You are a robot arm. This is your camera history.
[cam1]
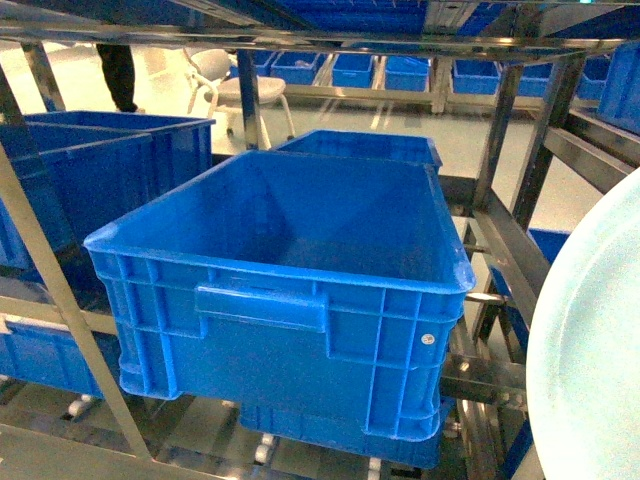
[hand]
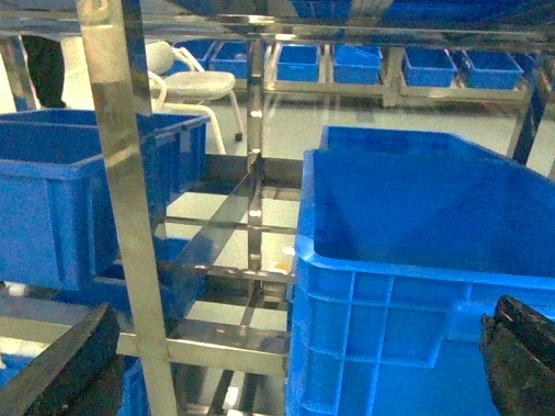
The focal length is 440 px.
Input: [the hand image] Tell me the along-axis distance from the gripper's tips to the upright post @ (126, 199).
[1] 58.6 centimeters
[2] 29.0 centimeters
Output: 2
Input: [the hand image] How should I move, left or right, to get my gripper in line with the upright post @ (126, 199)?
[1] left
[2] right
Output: 1
